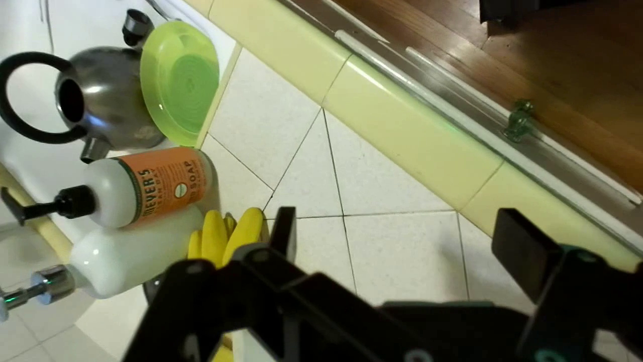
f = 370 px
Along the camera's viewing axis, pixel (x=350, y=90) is 32.7 cm out.
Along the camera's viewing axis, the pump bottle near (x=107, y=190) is 32.8 cm out.
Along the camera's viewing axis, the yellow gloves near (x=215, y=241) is 40.2 cm out.
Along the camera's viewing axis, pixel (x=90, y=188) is 33.0 cm out.
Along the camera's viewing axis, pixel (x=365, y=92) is 32.1 cm out.
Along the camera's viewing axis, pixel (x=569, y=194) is 34.8 cm out.
